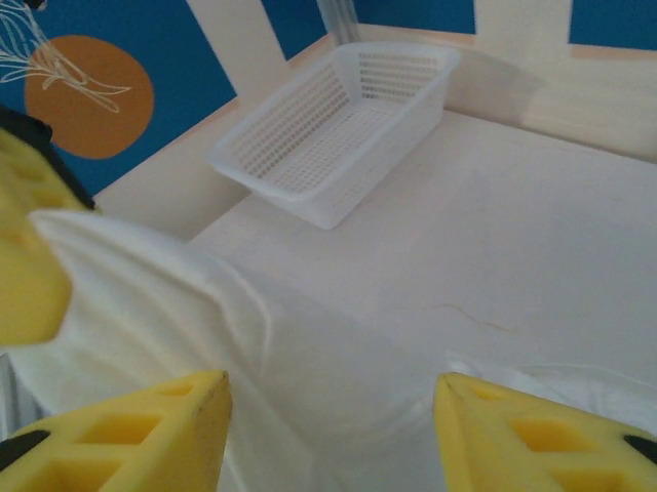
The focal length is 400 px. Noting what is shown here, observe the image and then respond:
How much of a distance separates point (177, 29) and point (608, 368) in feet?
2.17

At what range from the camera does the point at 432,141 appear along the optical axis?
2.043 ft

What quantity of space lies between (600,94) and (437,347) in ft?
1.16

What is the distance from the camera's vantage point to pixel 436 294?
44.7 cm

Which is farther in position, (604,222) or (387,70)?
(387,70)

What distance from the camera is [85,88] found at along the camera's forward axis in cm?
54.0

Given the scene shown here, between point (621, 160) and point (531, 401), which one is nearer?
point (531, 401)

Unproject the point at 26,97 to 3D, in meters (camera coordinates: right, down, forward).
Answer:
(-0.381, -0.188, 0.507)

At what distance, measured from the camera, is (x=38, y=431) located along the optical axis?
6.4 cm

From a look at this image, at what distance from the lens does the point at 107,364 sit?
3.47 inches

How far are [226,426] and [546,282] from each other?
406mm

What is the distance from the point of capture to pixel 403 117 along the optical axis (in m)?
0.52

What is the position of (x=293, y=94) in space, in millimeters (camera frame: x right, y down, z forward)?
(-57, -258, 686)

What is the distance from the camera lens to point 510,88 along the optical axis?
555 mm

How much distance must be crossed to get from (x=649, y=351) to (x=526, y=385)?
10.5cm

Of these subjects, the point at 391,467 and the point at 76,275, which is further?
the point at 391,467

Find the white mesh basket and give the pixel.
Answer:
(338,123)

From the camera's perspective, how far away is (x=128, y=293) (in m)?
0.09
